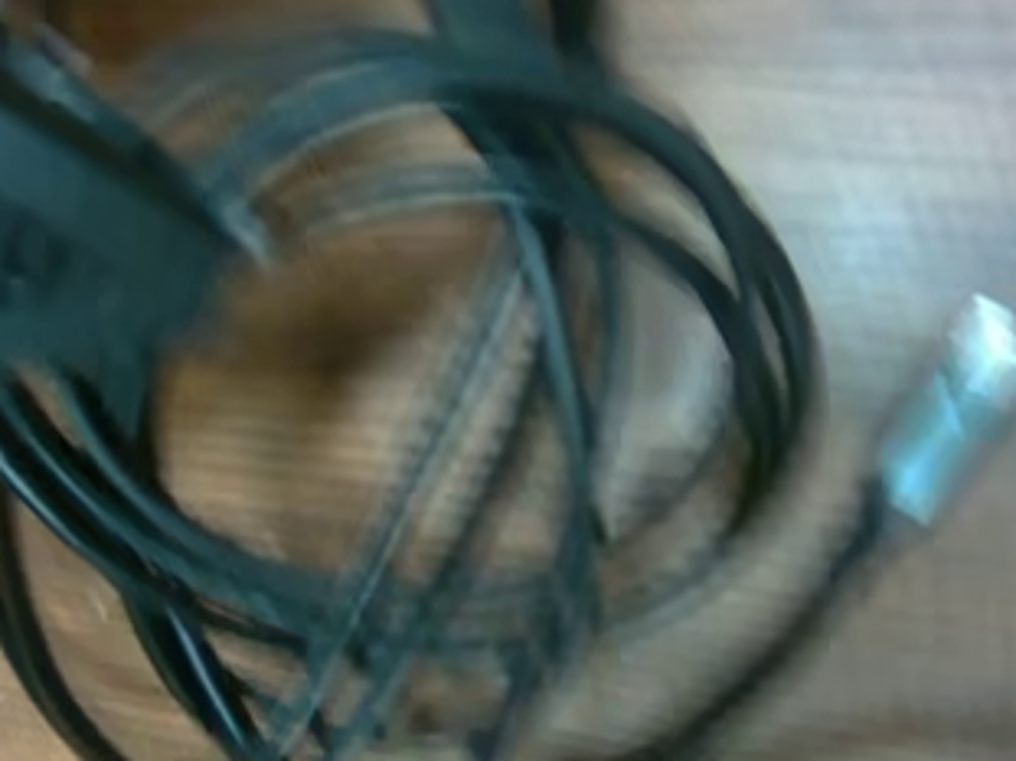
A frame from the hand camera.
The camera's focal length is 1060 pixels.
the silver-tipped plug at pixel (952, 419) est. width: 1.4 cm
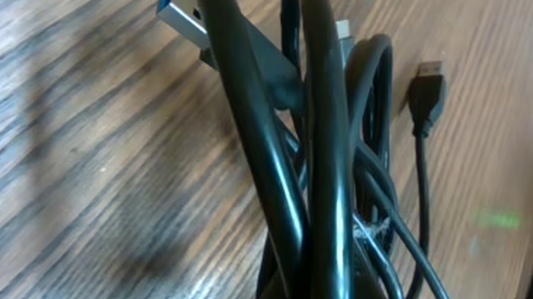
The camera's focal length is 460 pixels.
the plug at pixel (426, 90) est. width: 1.9 cm
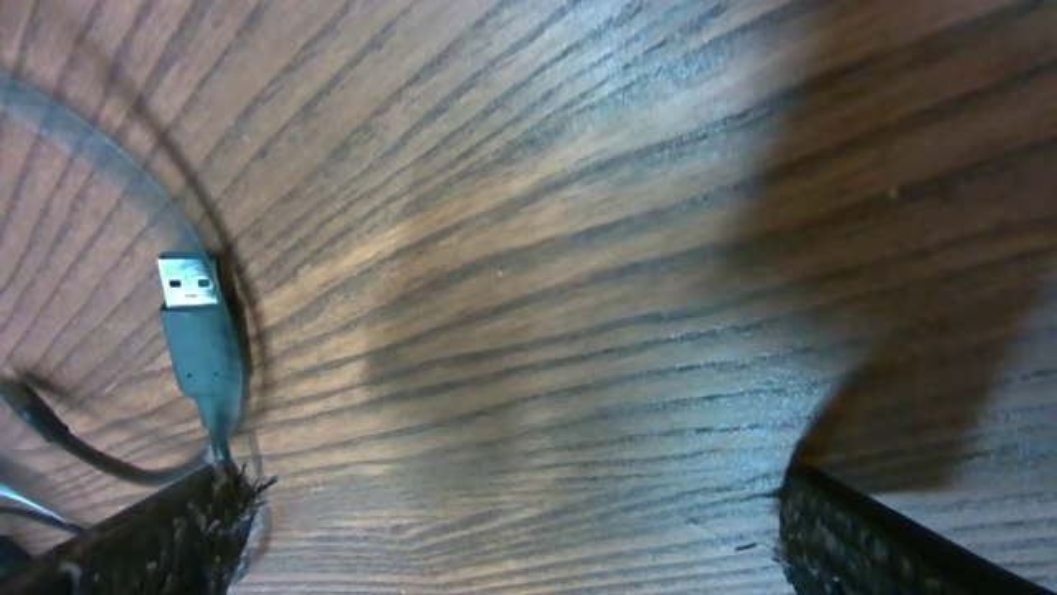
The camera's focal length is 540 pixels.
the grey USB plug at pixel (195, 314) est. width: 1.7 cm
